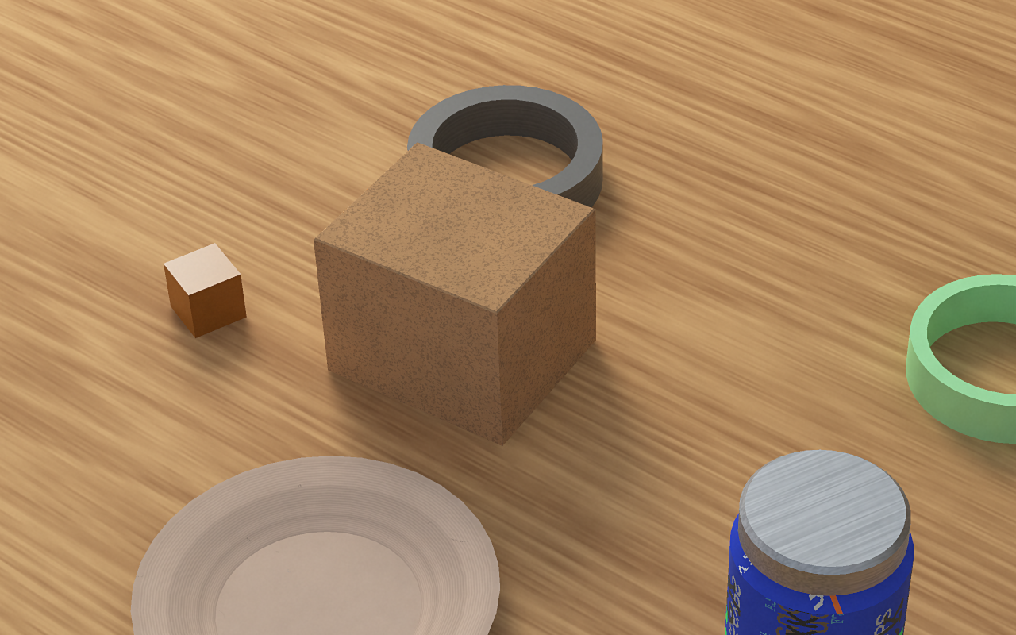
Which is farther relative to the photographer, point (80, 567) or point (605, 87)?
point (605, 87)

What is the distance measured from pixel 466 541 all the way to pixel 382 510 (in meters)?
0.045

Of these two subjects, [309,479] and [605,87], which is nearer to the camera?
[309,479]

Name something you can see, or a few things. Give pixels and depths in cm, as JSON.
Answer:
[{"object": "jar", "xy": [820, 549], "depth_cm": 80.4}, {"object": "box", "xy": [458, 290], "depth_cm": 101.4}]

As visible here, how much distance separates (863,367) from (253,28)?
43.2 cm

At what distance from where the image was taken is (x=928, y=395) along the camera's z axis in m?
1.062

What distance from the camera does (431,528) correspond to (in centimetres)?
100.6

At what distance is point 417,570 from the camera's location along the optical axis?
99.7 centimetres

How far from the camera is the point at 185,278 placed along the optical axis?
111.1 centimetres

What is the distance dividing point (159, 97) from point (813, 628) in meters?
0.594

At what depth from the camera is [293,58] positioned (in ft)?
4.243

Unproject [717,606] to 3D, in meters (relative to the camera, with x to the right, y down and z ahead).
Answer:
(0.090, 0.124, 0.984)

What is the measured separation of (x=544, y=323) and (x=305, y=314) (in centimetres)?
14.2

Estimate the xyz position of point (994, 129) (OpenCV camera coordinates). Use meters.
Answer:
(0.261, -0.101, 1.226)

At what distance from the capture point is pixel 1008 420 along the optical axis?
3.418ft

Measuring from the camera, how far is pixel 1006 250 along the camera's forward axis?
1152 millimetres

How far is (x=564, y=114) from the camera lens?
1207 millimetres

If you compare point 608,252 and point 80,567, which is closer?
point 80,567
